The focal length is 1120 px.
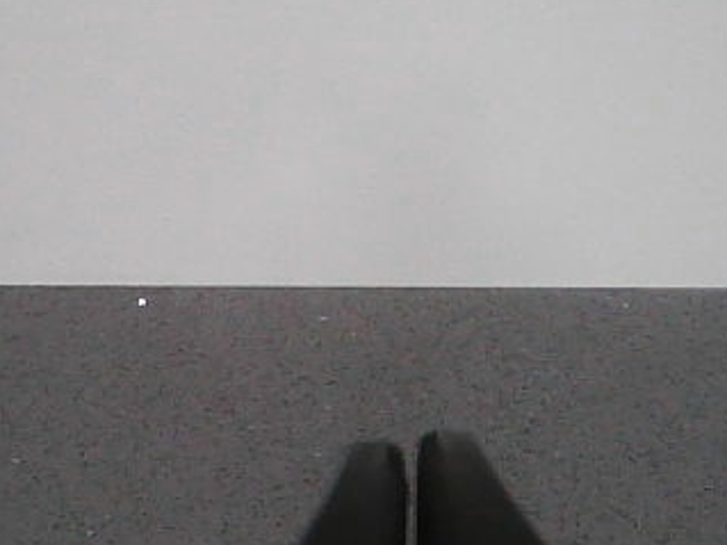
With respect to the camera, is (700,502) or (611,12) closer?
(700,502)

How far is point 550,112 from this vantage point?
62.7 cm

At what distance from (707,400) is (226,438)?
25.1 centimetres

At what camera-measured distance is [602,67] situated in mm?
611

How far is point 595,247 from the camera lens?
672 mm

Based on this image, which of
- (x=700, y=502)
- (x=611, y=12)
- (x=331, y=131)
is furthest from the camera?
(x=331, y=131)

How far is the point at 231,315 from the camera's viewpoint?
660 mm

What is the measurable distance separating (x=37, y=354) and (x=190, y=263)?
0.106m

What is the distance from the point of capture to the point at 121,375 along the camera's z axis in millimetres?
615

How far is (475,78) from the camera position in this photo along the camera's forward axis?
0.617 meters

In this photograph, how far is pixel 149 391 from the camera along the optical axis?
0.603 m

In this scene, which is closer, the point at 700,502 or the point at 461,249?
the point at 700,502

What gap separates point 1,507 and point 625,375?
1.060 feet

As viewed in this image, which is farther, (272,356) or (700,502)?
(272,356)

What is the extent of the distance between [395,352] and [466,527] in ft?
1.755

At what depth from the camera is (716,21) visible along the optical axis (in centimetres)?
59.4

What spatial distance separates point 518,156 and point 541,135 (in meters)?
0.018

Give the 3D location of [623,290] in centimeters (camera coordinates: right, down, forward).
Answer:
(15.8, 1.1, 68.1)

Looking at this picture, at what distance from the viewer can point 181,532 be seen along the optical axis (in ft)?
1.694

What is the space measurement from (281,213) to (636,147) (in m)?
0.211

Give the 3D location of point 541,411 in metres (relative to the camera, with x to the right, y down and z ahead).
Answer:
(0.092, 0.073, 0.584)

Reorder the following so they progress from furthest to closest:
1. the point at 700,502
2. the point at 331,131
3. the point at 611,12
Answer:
the point at 331,131 > the point at 611,12 > the point at 700,502

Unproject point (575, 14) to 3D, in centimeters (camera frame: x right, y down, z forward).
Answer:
(11.4, -13.8, 59.5)
